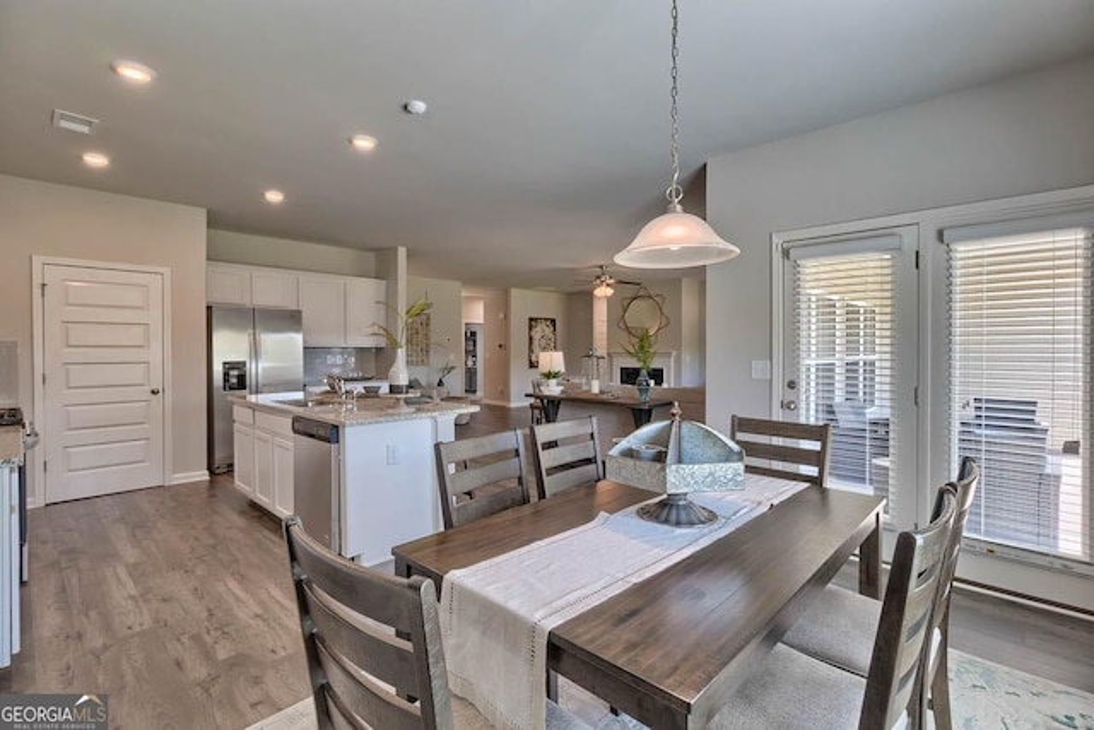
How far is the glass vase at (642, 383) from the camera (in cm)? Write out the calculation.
Opposite edges: (643, 368), (643, 402)
Actual size ≈ 25.5 cm
Size in pixels = 402 − 368 = 34 px
Focal length ≈ 510 px
Distance = focal length × actual size / size in pixels = 510 × 25.5 / 34 = 382.5 cm
